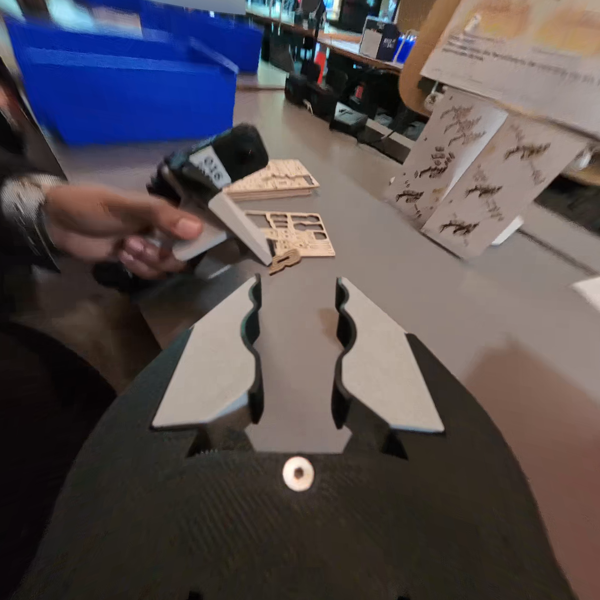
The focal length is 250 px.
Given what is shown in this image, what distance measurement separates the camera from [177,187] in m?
0.208

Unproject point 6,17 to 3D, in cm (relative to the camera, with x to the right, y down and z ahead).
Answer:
(-43.5, -41.9, 37.3)

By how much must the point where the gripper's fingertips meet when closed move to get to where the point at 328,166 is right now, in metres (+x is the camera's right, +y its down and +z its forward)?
(0.055, -0.244, 0.335)

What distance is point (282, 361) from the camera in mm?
221

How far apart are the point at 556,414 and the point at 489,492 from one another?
0.932 ft

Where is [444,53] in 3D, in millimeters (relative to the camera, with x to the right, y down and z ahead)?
(199, -340, 348)

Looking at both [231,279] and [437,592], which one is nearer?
[437,592]

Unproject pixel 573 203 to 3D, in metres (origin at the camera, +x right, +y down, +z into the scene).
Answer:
(2.868, -1.014, 2.639)

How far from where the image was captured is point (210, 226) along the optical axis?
0.184 metres

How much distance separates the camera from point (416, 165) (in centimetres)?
38.8

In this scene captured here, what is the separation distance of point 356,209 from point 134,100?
36.9 cm

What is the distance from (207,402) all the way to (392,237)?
0.364 metres

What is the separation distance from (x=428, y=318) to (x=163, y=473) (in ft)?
0.955

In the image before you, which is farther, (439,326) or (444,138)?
(444,138)

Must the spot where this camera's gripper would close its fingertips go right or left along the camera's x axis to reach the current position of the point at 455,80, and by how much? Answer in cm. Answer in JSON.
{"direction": "right", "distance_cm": 21.3}

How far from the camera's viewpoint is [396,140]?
65.7cm

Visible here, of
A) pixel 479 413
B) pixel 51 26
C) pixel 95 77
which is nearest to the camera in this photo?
pixel 479 413

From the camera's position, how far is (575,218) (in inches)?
95.86

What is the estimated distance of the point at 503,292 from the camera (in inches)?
13.31

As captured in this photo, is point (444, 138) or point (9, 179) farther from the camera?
point (444, 138)

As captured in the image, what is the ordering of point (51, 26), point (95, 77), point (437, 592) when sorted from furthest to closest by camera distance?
point (51, 26) > point (95, 77) > point (437, 592)

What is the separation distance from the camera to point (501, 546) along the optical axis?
0.135 feet

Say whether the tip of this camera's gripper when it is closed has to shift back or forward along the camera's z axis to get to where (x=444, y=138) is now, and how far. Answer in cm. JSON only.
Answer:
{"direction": "forward", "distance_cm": 20.3}

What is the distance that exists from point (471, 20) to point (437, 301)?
0.372 m

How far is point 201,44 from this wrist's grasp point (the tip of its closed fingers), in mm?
919

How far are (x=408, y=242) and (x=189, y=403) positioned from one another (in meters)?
0.378

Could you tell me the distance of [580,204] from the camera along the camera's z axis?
266.1 cm
